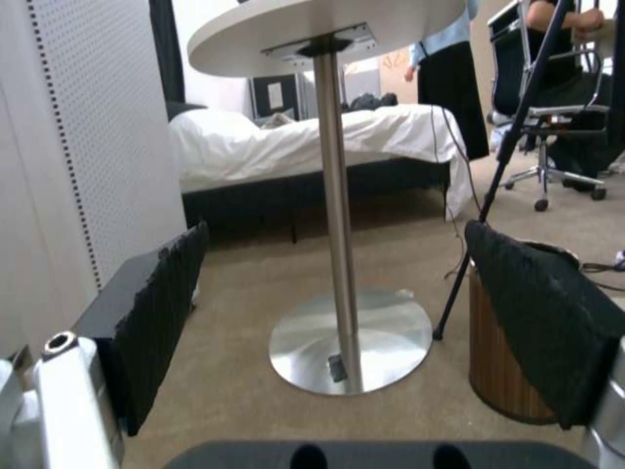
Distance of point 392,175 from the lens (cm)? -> Estimated at 195.8 cm.
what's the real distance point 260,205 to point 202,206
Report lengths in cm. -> About 37.6 cm apart.
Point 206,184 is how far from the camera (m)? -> 2.014 m.
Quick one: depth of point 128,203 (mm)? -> Point 128,203 sits about 1029 mm away.
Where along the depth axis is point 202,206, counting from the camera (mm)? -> Point 202,206 sits about 2060 mm away.
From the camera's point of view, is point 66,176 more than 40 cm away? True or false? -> true
